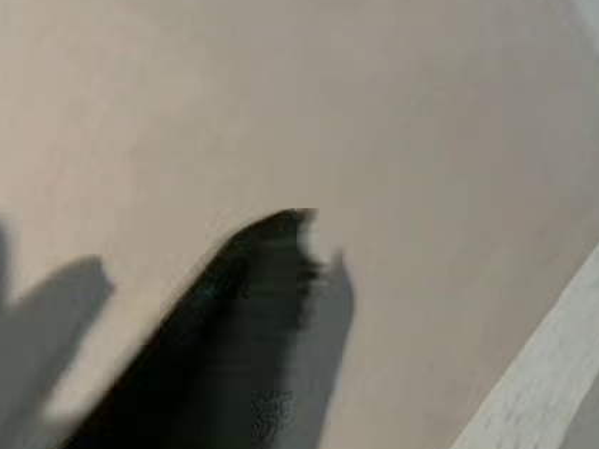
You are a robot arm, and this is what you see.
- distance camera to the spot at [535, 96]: 34.3 cm.
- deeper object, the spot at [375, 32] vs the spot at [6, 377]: The spot at [375, 32].
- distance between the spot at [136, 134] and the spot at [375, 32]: 8.6 cm.
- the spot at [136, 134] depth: 26.7 cm.
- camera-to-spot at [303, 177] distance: 29.3 cm.
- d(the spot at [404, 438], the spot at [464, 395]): 3.0 cm.
